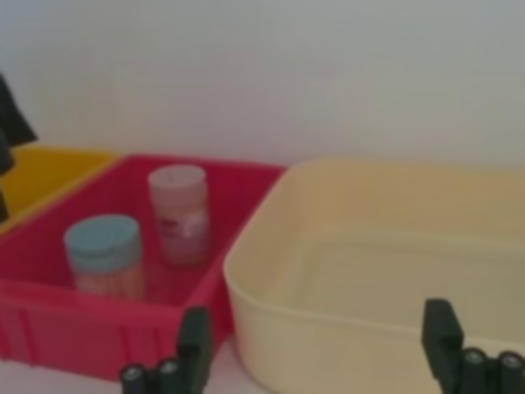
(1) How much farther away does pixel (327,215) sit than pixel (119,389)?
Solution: It's 6.8 in farther away.
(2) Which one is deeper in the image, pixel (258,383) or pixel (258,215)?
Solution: Pixel (258,215) is the more distant one.
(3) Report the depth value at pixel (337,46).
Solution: Looks like 18.8 in.
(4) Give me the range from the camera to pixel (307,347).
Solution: It's roughly 11.2 in from the lens.
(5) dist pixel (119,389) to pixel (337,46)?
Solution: About 13.5 in.
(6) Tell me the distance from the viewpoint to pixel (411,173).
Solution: About 18.7 in from the camera.
